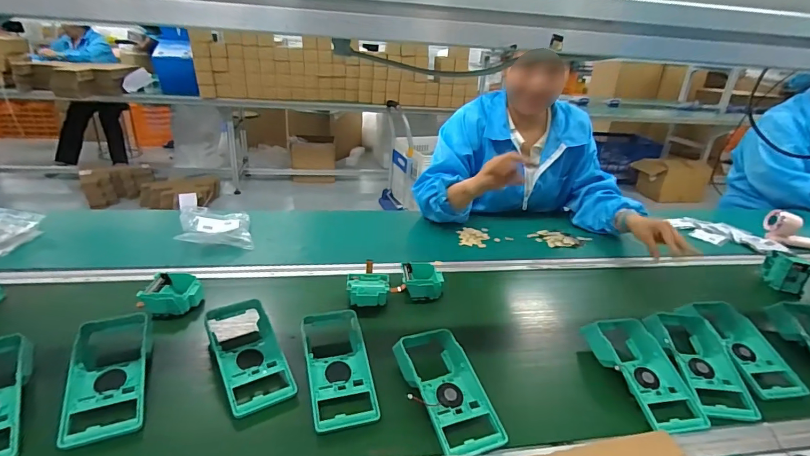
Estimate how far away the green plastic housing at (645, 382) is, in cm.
60.8
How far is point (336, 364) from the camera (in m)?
0.549
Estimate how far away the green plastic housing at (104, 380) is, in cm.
51.7
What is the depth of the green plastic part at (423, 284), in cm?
78.6
